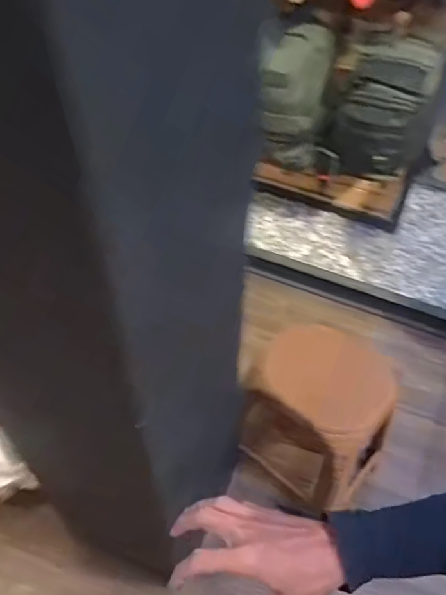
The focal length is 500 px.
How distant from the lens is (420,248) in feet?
6.383

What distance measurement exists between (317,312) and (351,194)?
50.2cm

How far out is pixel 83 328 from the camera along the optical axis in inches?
34.49

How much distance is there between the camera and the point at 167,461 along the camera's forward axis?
0.925 m

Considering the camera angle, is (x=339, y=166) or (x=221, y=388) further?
(x=339, y=166)

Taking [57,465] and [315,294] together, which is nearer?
[57,465]

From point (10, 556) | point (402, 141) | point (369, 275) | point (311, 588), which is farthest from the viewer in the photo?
point (369, 275)

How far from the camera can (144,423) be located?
91.2 centimetres

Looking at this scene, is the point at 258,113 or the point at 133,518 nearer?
the point at 133,518

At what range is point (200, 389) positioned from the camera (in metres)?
0.933

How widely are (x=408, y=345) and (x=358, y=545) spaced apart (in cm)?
141.4

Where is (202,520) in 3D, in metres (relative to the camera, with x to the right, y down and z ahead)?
(-0.019, 0.202, 0.447)

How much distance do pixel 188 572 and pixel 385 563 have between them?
165 mm

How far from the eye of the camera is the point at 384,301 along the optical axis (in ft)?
5.863

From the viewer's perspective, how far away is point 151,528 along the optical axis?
909mm

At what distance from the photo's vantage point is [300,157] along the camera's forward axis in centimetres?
164.8

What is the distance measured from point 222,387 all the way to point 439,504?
546 mm

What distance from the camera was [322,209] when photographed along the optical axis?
2.025 metres

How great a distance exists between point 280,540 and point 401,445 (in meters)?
1.192

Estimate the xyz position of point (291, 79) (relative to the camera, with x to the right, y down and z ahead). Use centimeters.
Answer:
(20.0, -63.6, 150.9)

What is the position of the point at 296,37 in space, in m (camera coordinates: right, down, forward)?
(0.213, -0.741, 1.484)

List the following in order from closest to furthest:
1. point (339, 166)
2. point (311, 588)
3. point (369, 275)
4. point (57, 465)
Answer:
point (311, 588), point (57, 465), point (339, 166), point (369, 275)

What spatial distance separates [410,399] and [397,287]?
0.411 m
